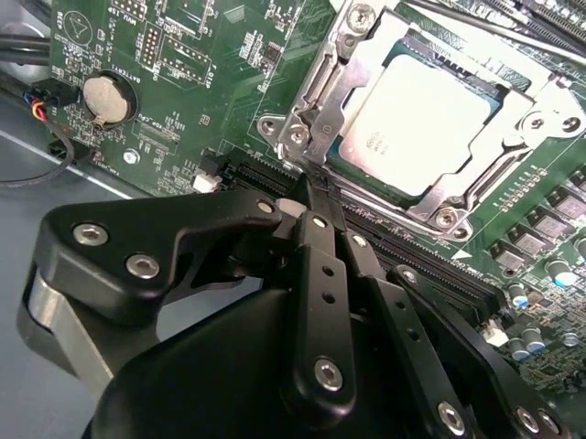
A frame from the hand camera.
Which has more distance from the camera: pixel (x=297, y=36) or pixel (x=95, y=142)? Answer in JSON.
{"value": "pixel (x=95, y=142)"}

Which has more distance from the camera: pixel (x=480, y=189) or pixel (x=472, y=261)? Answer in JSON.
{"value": "pixel (x=472, y=261)"}

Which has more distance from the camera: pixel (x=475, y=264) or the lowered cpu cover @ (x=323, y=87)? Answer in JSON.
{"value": "pixel (x=475, y=264)"}

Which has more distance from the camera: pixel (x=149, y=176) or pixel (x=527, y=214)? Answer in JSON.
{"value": "pixel (x=149, y=176)"}

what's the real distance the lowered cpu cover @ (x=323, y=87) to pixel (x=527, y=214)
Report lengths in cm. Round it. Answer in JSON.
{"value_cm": 10}

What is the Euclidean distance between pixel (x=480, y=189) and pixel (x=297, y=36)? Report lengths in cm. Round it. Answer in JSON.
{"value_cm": 9}

